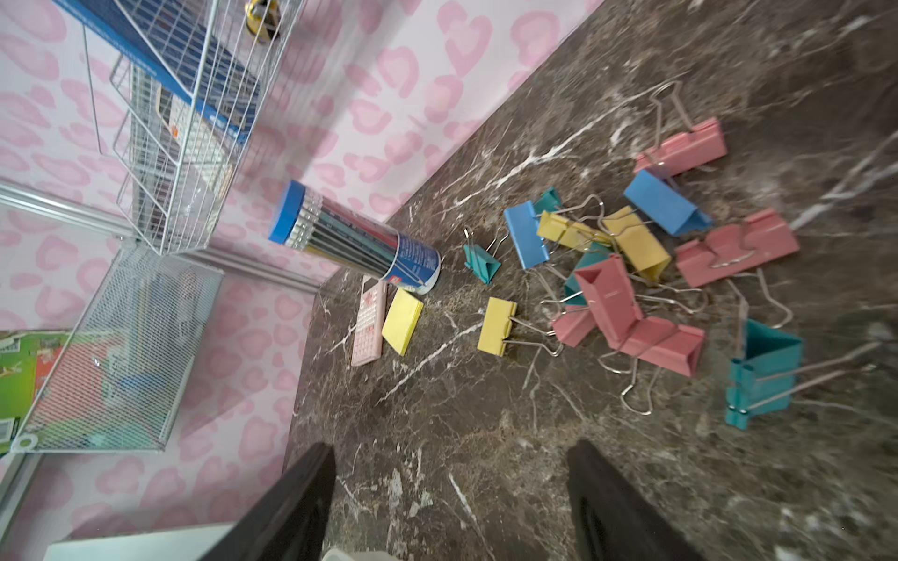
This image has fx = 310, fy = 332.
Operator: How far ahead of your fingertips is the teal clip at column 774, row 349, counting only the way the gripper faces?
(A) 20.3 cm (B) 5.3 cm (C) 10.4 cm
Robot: B
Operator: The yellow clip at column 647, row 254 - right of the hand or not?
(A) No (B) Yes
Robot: B
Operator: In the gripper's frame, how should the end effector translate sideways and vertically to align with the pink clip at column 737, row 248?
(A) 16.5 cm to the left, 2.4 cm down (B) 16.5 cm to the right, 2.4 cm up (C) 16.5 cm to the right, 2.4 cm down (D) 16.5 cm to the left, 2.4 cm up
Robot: B
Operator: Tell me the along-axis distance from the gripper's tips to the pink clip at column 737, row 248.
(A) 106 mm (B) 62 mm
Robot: A
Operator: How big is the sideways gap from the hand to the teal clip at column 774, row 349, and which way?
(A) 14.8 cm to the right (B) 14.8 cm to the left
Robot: A
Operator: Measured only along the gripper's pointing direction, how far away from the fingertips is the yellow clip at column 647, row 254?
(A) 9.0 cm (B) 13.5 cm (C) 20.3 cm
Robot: B
